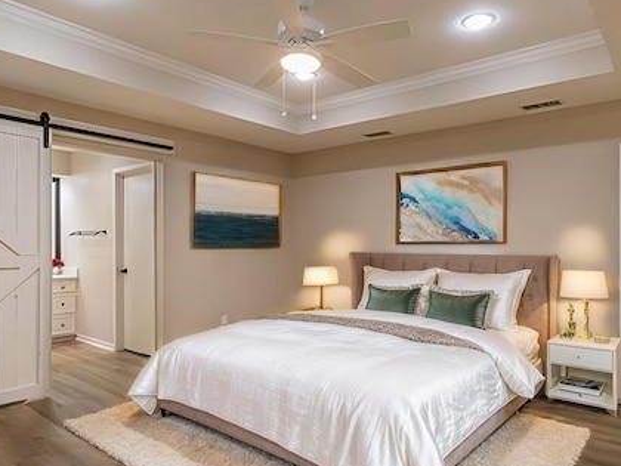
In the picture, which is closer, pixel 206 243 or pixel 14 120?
pixel 14 120

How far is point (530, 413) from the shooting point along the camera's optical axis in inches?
136

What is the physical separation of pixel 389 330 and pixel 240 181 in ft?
9.90

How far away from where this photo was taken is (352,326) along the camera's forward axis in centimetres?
354

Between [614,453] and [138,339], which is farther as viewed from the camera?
[138,339]

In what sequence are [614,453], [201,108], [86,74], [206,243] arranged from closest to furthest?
[614,453] < [86,74] < [201,108] < [206,243]

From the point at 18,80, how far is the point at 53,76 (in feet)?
1.09

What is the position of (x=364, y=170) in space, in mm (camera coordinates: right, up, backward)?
(651, 741, -5621)

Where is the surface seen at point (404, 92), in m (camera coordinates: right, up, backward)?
(0.87, 1.30, -4.35)

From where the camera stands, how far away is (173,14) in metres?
3.08

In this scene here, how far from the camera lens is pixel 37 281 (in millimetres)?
3845

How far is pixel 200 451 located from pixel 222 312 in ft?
8.85

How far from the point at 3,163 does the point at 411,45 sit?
3272 mm

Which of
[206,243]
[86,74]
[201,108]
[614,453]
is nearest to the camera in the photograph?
[614,453]

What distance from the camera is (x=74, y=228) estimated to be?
6.44 metres

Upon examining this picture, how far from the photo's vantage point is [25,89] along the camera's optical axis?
375cm

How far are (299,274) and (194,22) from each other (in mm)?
3758

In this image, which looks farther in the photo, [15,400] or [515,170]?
[515,170]

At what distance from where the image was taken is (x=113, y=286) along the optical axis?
5.66 metres

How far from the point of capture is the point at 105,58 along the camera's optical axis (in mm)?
3537

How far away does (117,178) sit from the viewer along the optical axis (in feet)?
18.7

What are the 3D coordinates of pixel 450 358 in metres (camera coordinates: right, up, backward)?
(0.81, -0.73, -2.68)

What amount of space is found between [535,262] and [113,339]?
15.6ft
